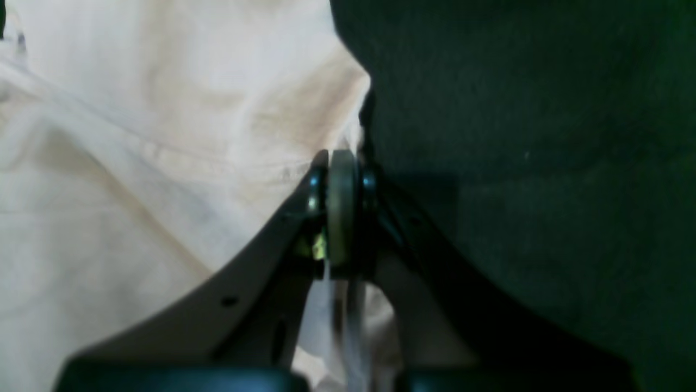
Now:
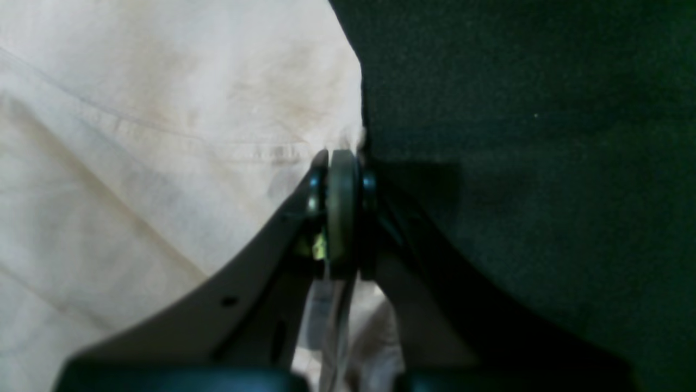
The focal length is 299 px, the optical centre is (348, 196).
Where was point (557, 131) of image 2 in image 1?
[546, 168]
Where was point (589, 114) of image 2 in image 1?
[575, 153]
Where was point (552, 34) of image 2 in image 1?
[540, 84]
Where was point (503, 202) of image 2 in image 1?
[499, 229]
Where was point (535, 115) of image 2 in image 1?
[526, 154]
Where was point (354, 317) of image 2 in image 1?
[365, 331]
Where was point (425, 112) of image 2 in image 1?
[429, 150]
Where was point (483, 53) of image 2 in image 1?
[480, 100]
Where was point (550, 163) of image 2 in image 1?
[540, 196]
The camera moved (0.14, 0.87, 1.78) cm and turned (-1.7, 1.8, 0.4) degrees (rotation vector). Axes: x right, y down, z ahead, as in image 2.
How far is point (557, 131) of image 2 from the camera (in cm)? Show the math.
Match in image 1: (546, 168)
Lens distortion: small
With the camera's turn undone = (546, 168) rotated by (1.7, -1.8, -0.4) degrees = (533, 158)
Parallax in y = 158 - 131 = 27 px
Pixels from centre = 158 - 196 = -38 px
Depth = (focal length * move down - pixels from centre * move ahead) / parallax = (299 * 0.87 - (-38) * 1.78) / 27 = (260.13 - (-67.64)) / 27 = 327.77 / 27 = 12.1 cm
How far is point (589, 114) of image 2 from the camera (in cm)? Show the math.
Match in image 1: (575, 153)
Lens distortion: small
With the camera's turn undone = (575, 153) rotated by (1.7, -1.8, -0.4) degrees = (561, 143)
Parallax in y = 143 - 114 = 29 px
Pixels from centre = 143 - 196 = -53 px
Depth = (focal length * move down - pixels from centre * move ahead) / parallax = (299 * 0.87 - (-53) * 1.78) / 29 = (260.13 - (-94.34)) / 29 = 354.47 / 29 = 12.2 cm
